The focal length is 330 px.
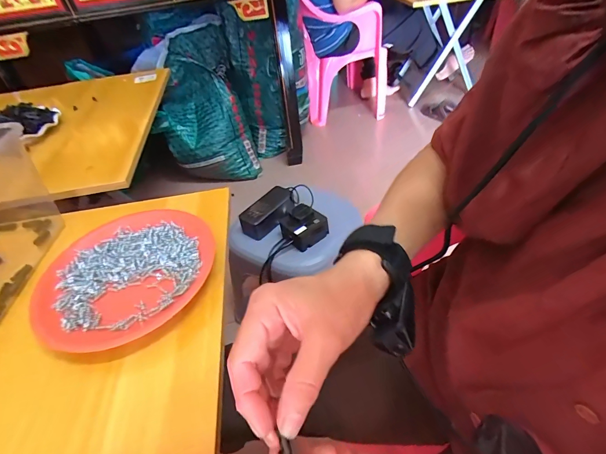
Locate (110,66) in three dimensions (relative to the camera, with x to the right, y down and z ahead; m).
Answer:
(-0.754, -0.629, 1.285)

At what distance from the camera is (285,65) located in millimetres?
1252

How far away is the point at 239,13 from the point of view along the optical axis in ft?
3.49

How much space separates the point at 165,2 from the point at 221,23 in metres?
0.27

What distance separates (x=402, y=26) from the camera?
1.52 meters

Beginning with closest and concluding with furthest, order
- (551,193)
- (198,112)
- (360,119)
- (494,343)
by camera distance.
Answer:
(551,193) → (494,343) → (198,112) → (360,119)

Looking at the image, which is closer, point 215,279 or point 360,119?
point 215,279

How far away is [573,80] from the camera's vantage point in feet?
0.61

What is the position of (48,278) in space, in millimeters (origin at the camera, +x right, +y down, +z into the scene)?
(-298, 60, 384)

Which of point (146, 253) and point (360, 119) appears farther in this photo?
point (360, 119)

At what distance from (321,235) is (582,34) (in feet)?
1.74

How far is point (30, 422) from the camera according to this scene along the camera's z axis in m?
0.30

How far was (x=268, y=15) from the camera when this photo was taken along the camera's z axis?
108.5 centimetres

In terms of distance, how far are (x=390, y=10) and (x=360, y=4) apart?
0.20 metres

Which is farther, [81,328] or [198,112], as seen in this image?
[198,112]

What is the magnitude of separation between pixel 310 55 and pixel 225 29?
0.44 meters

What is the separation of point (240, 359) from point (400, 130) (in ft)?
6.34

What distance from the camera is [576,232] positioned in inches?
8.23

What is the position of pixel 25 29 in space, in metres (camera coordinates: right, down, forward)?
(-0.787, -0.559, 0.931)

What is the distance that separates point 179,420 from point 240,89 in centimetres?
128.8

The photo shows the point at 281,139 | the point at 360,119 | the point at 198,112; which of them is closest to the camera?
the point at 198,112

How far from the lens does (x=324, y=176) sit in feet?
5.92

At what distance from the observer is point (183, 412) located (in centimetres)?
29.0
